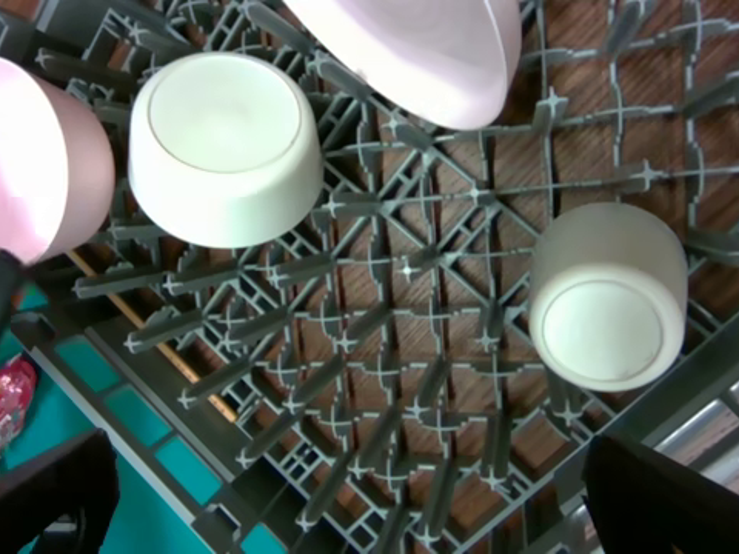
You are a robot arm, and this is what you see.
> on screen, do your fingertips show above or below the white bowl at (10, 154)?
Below.
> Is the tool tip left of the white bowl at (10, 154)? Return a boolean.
false
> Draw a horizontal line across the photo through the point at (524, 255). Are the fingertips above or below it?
Below.
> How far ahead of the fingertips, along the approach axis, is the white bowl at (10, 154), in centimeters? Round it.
22 centimeters.
